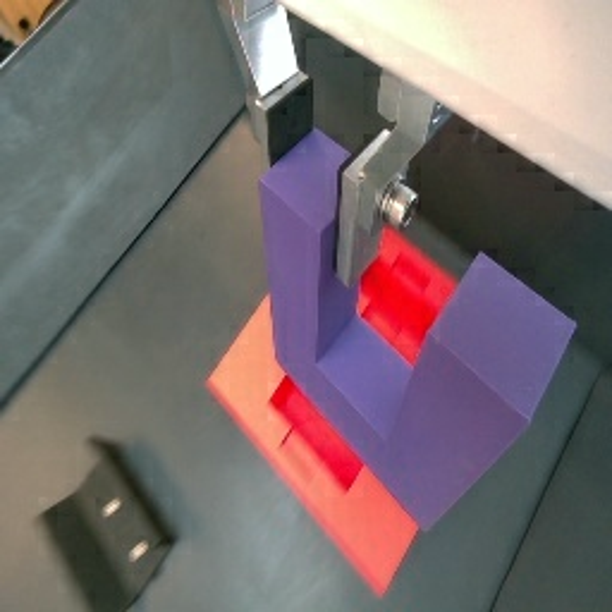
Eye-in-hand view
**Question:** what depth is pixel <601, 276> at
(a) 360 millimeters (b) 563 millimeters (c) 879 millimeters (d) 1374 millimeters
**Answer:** (a) 360 millimeters

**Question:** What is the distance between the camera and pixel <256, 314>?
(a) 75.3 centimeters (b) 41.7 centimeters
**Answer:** (b) 41.7 centimeters

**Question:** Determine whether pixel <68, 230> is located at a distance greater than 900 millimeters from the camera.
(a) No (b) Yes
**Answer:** (a) No

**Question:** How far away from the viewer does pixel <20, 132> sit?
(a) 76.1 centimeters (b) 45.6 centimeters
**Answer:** (b) 45.6 centimeters

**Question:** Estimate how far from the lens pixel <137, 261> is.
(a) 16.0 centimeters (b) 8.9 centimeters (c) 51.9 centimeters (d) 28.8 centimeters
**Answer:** (c) 51.9 centimeters

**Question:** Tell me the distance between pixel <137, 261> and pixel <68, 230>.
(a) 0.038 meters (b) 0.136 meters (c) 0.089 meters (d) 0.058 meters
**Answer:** (c) 0.089 meters

